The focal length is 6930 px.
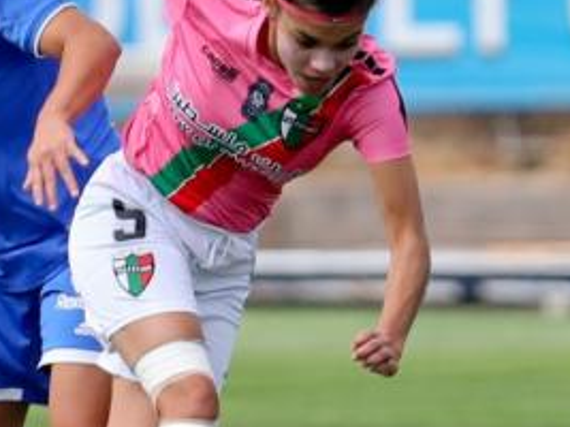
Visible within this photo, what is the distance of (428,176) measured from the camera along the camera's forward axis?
200 feet

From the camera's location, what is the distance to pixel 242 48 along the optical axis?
16.0 m

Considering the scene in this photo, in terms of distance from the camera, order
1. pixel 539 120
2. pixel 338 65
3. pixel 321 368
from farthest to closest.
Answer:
pixel 539 120 > pixel 321 368 > pixel 338 65

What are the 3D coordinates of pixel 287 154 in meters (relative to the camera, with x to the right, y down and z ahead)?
(0.00, -0.14, 16.19)

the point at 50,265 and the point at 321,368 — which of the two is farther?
the point at 321,368

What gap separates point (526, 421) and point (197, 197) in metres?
17.5

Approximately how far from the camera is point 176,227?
16.6 m

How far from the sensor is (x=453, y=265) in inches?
2159

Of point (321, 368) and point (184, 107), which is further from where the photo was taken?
point (321, 368)

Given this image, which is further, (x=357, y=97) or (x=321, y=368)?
(x=321, y=368)

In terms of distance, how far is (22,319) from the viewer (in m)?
18.0

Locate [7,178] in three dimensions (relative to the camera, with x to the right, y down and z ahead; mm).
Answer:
(-712, -90, 17772)

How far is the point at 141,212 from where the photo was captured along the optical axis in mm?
16590

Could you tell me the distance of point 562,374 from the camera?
40253mm

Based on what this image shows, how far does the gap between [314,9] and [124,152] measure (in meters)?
1.68

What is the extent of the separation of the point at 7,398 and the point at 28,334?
0.21m

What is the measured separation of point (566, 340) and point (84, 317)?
29898mm

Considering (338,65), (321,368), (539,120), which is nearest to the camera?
(338,65)

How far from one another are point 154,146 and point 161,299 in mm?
460

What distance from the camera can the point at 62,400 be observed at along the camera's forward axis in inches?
675

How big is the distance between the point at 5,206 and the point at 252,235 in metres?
1.10

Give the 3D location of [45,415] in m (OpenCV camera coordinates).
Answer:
(-1.18, 1.00, 34.24)

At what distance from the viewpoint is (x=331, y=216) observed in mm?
58265
